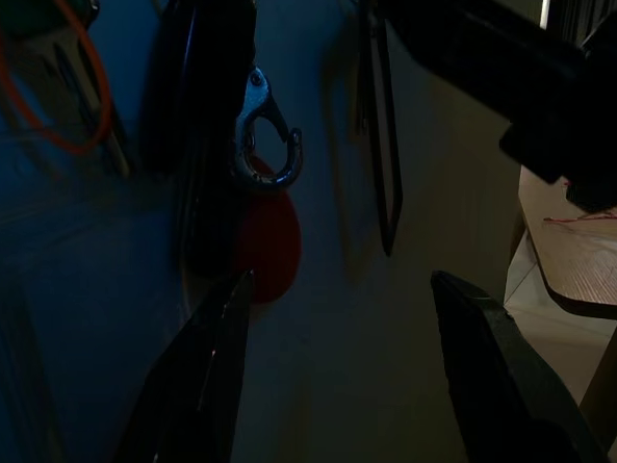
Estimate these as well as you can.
<question>Estimate how far point x=250, y=150 lies from the wooden table at x=587, y=252 in the physical scene. Roughly is fine.</question>
<answer>49 cm</answer>
<question>Estimate how far point x=265, y=116 lies from point x=94, y=135 in the physical scene. Roughly is fine.</question>
<answer>4 cm</answer>
<question>Estimate how far point x=72, y=181 lies from point x=350, y=89 in the physical scene. Roughly is fine.</question>
<answer>12 cm</answer>
<question>The wooden table at x=587, y=252 or point x=70, y=267, farther from camera?</question>
<answer>The wooden table at x=587, y=252</answer>
<question>Which is more close to camera, point x=350, y=89 or point x=72, y=181?</question>
<answer>Point x=72, y=181</answer>
